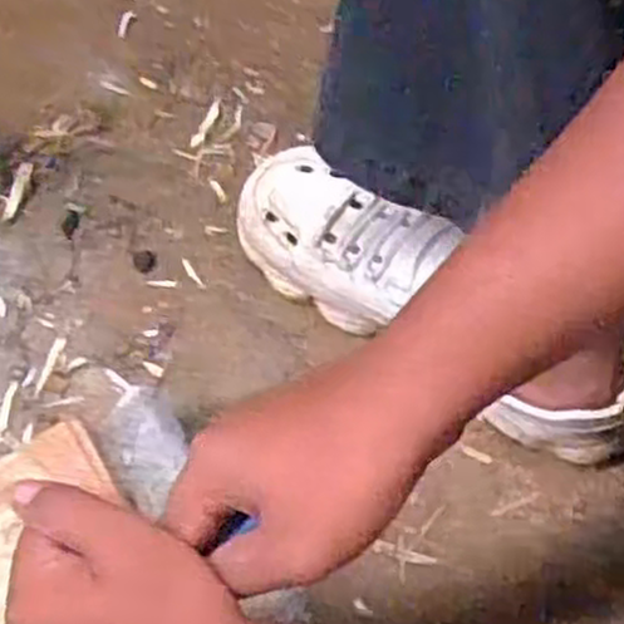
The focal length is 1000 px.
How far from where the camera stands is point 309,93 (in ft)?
2.367

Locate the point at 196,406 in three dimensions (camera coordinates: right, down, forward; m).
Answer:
(-0.075, 0.061, 0.656)

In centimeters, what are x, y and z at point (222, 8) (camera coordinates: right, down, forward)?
(-6.6, -22.4, 73.7)

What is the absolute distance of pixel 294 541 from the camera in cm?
36.4

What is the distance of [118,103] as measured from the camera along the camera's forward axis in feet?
2.329

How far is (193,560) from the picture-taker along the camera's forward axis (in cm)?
39.1

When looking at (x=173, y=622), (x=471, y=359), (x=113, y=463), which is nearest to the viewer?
(x=471, y=359)

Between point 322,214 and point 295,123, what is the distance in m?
0.118

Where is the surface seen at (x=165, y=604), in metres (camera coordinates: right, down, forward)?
(-0.055, 0.109, 0.376)

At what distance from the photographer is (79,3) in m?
0.735

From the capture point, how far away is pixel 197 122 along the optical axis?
2.321 ft

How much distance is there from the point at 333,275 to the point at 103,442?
0.168 m

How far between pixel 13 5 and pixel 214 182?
0.683 ft

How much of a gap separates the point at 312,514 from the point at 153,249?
0.361m

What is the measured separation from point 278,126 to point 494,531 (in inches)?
12.39

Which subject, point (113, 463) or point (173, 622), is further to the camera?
point (113, 463)

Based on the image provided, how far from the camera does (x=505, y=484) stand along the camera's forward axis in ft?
2.093

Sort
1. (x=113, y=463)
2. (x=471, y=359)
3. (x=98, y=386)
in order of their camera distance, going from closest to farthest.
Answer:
1. (x=471, y=359)
2. (x=113, y=463)
3. (x=98, y=386)

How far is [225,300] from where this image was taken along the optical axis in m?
0.674

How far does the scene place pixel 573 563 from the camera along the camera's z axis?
630 mm

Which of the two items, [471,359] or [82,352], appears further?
[82,352]

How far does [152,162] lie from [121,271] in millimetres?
82

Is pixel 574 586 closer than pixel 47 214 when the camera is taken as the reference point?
Yes
